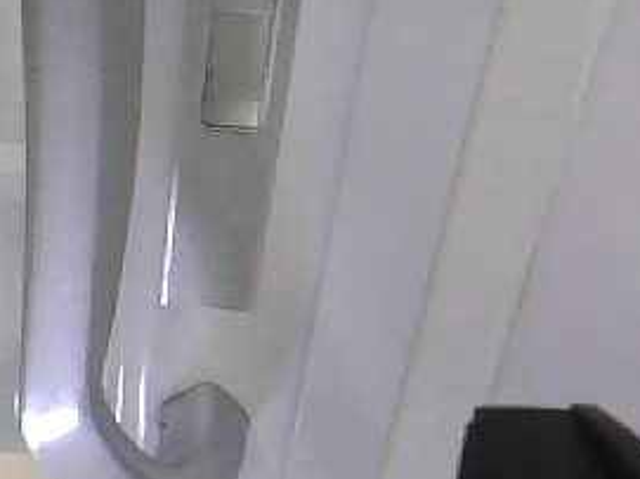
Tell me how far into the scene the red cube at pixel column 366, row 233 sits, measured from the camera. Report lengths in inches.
I don't see any red cube in this image.

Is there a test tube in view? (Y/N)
N.

how about the curved grey pull handle at pixel column 83, row 121, is it farther than 5 inches from the camera
(Y/N)
Y.

The spot at column 355, row 107 closer than the spot at column 102, row 187? (Y/N)
N.

